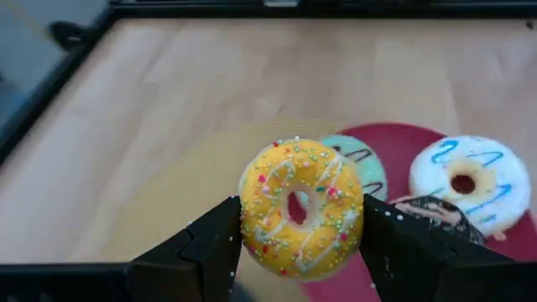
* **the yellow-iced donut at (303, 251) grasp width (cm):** 4.2
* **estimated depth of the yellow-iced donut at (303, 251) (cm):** 9.0
